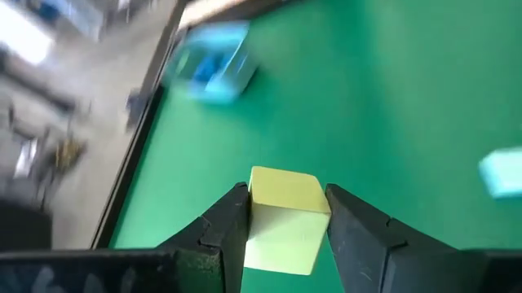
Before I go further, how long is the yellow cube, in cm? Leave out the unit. 4.0
